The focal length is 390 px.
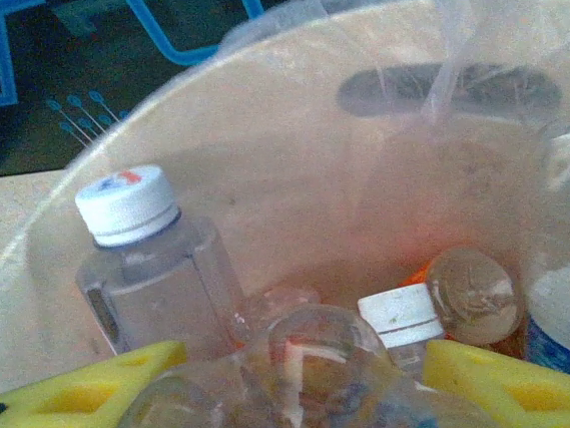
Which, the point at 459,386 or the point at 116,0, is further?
the point at 116,0

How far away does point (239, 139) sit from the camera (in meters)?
0.18

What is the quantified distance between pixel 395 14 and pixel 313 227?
0.14 meters

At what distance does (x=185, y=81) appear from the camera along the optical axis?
0.514ft

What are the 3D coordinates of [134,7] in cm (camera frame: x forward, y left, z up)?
(40.2, 15.3, 21.0)

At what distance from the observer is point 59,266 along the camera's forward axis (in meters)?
0.15

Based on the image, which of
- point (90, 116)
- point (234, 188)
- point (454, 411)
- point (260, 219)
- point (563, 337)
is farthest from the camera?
point (90, 116)

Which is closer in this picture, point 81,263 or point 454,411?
point 454,411

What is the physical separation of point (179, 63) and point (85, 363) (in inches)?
14.80

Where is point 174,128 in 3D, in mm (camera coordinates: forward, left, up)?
(165, 46, 35)

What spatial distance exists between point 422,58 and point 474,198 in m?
0.10

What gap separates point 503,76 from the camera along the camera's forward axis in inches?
5.41

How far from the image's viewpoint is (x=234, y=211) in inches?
8.27

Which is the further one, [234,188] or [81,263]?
[234,188]

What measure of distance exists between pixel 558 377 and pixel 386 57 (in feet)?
0.41

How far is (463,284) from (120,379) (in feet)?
0.63

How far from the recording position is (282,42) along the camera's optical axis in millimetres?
153

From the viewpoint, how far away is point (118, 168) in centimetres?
15.9

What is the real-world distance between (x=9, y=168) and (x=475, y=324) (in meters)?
0.78

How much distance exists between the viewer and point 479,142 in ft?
0.57

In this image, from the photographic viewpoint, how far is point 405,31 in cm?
14.3

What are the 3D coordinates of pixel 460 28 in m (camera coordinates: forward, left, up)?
(0.133, -0.061, 0.064)

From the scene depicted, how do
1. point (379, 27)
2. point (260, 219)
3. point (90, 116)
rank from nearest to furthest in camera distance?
1. point (379, 27)
2. point (260, 219)
3. point (90, 116)
